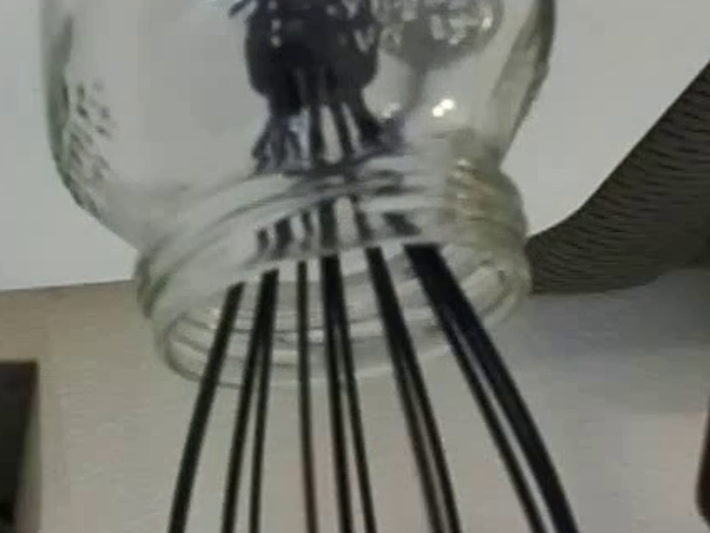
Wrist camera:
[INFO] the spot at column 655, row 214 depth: 74.8 cm
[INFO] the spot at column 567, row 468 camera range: 84.3 cm
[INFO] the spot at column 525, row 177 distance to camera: 55.1 cm
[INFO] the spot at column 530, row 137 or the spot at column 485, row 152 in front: the spot at column 485, row 152
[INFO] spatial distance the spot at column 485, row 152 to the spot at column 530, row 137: 32.6 cm
